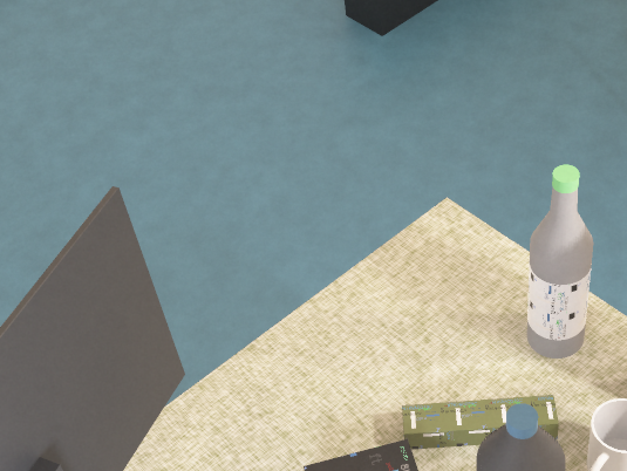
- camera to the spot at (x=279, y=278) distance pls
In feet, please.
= 8.4
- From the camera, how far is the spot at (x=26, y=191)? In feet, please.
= 9.4
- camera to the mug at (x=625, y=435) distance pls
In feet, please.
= 4.4
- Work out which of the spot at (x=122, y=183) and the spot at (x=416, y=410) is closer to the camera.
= spot at (x=416, y=410)
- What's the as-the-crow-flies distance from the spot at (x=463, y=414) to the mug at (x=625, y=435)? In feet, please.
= 0.7
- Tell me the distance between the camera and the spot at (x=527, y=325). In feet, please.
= 4.8
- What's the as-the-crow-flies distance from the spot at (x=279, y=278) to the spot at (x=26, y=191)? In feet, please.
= 2.5
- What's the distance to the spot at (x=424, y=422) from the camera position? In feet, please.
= 4.5
